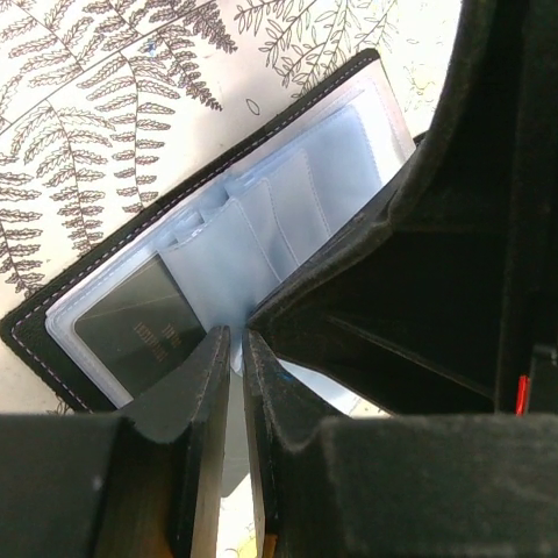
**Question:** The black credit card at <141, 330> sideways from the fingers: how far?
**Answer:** 2.7 cm left

